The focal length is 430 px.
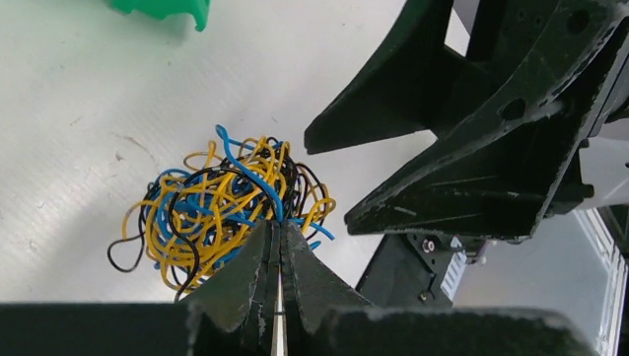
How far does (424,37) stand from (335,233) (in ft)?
0.742

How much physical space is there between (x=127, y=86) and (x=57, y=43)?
51 mm

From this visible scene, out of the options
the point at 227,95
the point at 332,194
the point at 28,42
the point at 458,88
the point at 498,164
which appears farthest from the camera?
the point at 332,194

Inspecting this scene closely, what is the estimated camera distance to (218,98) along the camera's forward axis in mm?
347

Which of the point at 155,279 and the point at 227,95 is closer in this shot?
the point at 155,279

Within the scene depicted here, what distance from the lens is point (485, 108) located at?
17.1cm

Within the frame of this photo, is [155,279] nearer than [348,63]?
Yes

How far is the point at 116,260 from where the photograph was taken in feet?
0.905

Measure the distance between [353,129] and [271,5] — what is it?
215mm

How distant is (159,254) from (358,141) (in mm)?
132

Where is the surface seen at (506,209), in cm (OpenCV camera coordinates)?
(8.6, 1.4, 19.8)

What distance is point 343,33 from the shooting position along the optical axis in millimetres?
463

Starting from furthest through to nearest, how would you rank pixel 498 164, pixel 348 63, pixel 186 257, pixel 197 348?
1. pixel 348 63
2. pixel 498 164
3. pixel 186 257
4. pixel 197 348

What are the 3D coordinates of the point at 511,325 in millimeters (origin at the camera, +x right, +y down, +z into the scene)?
(15, 11, 34)

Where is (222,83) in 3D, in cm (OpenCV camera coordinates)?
(-7.7, -7.9, 35.2)

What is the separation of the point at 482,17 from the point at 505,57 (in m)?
0.034

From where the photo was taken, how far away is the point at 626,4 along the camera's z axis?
14.4 cm

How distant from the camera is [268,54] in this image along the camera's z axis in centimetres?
39.0

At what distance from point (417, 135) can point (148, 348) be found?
51.4 centimetres

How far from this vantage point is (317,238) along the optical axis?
15.64 inches

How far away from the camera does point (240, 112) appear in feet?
1.177

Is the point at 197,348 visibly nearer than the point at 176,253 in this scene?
Yes

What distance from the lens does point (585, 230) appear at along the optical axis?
2.656 feet
